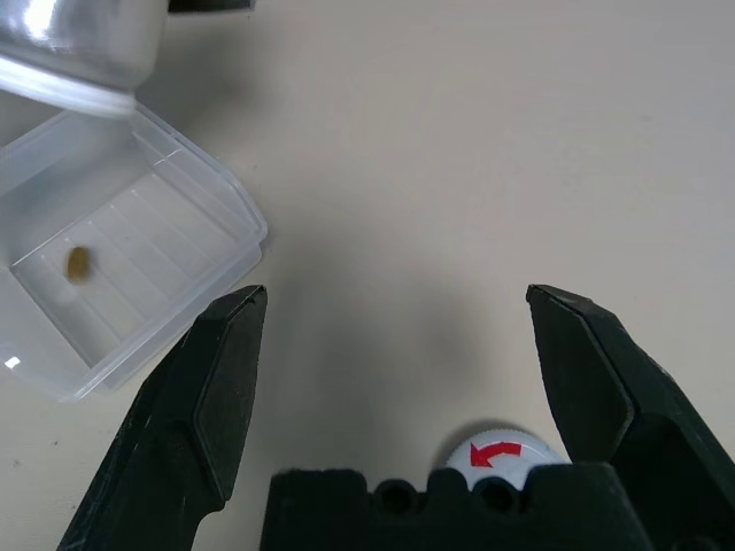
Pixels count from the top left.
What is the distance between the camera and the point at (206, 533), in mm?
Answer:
157 millimeters
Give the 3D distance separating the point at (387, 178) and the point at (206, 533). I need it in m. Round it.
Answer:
0.17 meters
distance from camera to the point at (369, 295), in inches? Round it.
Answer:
8 inches
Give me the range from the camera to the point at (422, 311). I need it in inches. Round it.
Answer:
8 inches
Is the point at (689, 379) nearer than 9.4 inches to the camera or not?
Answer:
yes
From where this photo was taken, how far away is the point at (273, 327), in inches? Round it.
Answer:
8 inches
